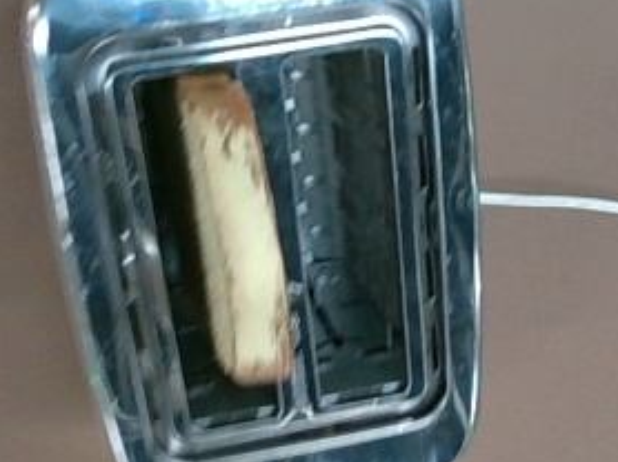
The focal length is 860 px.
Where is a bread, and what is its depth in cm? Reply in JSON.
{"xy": [234, 225], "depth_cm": 29.3}
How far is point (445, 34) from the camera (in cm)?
29.2
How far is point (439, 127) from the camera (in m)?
0.303
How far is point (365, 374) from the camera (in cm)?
34.6
